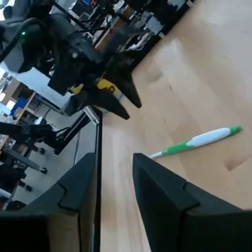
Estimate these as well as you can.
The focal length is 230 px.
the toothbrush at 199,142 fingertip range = 239 mm
